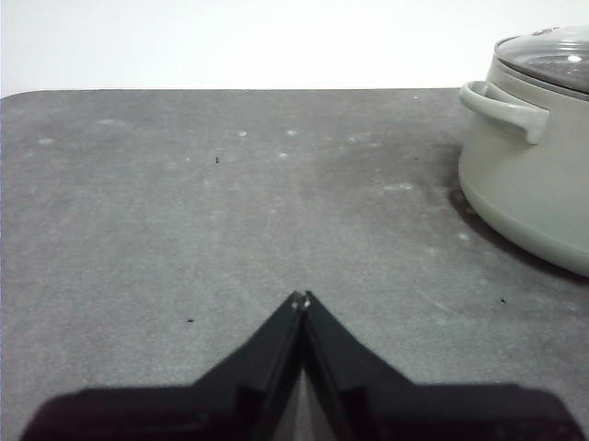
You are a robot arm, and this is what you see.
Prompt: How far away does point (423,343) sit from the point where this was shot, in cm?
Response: I'd say 26 centimetres.

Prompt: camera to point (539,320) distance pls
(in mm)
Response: Estimated at 282 millimetres.

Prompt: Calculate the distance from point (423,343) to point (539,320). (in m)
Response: I'd say 0.09 metres.

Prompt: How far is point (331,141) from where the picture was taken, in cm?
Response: Estimated at 53 centimetres.

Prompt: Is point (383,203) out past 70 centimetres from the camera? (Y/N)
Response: N.

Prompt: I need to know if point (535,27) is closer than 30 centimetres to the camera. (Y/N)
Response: N.

